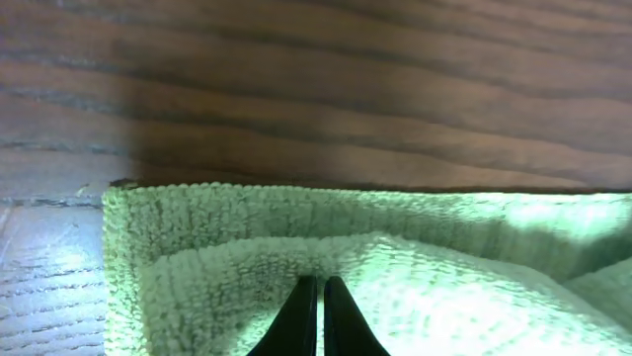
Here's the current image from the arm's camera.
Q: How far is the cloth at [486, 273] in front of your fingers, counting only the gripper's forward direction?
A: 1.4 cm
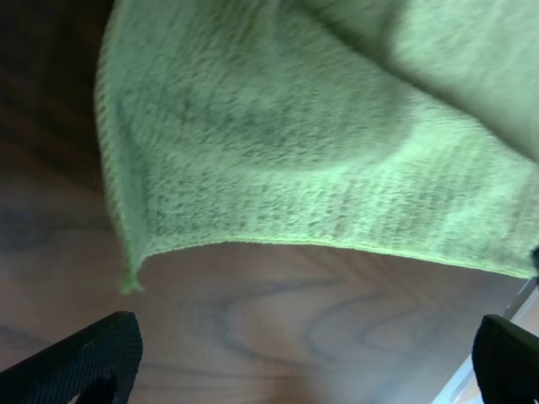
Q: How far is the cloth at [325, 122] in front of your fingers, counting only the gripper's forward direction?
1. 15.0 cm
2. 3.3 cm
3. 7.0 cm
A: 3.
